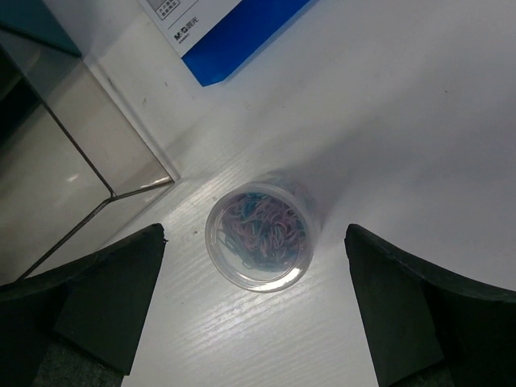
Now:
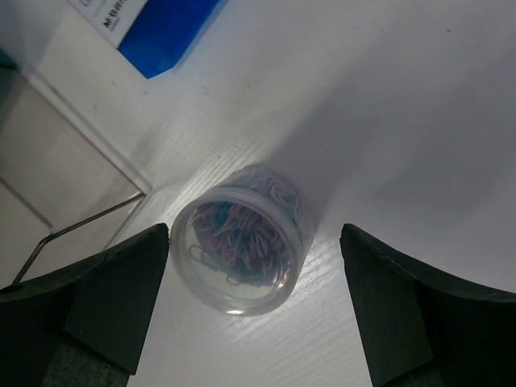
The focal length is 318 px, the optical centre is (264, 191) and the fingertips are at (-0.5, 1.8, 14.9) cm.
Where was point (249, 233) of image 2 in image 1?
[269, 226]
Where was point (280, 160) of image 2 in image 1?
[299, 170]
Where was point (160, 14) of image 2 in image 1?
[223, 38]
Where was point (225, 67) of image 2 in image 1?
[267, 88]
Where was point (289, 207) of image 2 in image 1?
[308, 208]
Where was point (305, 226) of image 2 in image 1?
[314, 227]
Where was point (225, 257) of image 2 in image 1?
[248, 242]
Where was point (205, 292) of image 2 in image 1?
[224, 270]
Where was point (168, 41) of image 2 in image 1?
[225, 60]
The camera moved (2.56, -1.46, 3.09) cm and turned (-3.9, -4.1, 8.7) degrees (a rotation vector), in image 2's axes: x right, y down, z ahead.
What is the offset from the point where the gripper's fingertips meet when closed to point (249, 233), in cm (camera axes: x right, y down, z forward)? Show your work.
In image 1: (269, 226)
Lens distortion: small
Corrected for the turn = (269, 226) rotated by (3.9, 4.1, -8.7) degrees = (295, 202)
Parallax in x = 295 - 249 = 46 px
Pixels from centre = 295 - 264 = 31 px
Depth = (focal length · move right - pixels from centre · move ahead) / parallax = (318 · 2.56 - 31 · 3.09) / 46 = (814.08 - 95.79) / 46 = 718.29 / 46 = 15.6 cm
Right of the camera = (x - centre x) · depth / focal length = (249 - 264) · 15.6 / 318 = -0.7 cm
Down from the camera = (y - centre y) · depth / focal length = (233 - 191) · 15.6 / 318 = 2.1 cm
From the fingertips = (right, down, depth) - fingertips = (-0.7, 2.1, 15.6) - (-0.5, 1.8, 14.9) = (-0.2, 0.3, 0.7) cm
Would the fingertips close on that exact spot? yes
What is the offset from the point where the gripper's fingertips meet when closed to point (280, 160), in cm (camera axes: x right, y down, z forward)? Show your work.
In image 1: (299, 170)
Lens distortion: small
Corrected for the turn = (299, 170) rotated by (3.9, 4.1, -8.7) degrees = (317, 141)
Parallax in x = 317 - 280 = 37 px
Pixels from centre = 317 - 264 = 53 px
Depth = (focal length · move right - pixels from centre · move ahead) / parallax = (318 · 2.56 - 53 · 3.09) / 37 = (814.08 - 163.77) / 37 = 650.31 / 37 = 17.6 cm
Right of the camera = (x - centre x) · depth / focal length = (280 - 264) · 17.6 / 318 = 0.9 cm
Down from the camera = (y - centre y) · depth / focal length = (160 - 191) · 17.6 / 318 = -1.7 cm
From the fingertips = (right, down, depth) - fingertips = (0.9, -1.7, 17.6) - (-0.5, 1.8, 14.9) = (1.4, -3.5, 2.7) cm
Would the fingertips close on that exact spot? no
